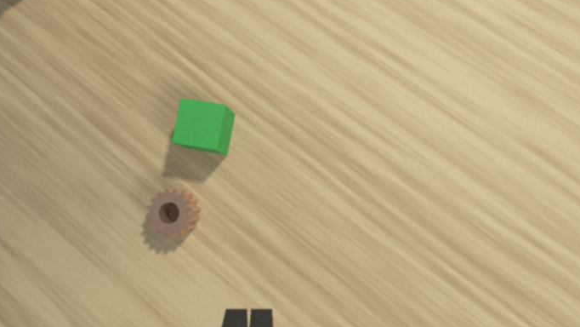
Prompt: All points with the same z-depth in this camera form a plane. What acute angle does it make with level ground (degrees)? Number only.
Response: 8

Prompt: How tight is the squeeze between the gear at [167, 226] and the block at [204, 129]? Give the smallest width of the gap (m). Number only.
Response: 0.022

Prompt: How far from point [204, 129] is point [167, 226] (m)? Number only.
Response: 0.053

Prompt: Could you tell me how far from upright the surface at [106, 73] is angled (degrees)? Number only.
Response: 90

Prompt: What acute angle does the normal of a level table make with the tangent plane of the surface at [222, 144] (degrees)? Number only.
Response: 0

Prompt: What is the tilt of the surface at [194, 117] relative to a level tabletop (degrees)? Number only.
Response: 0

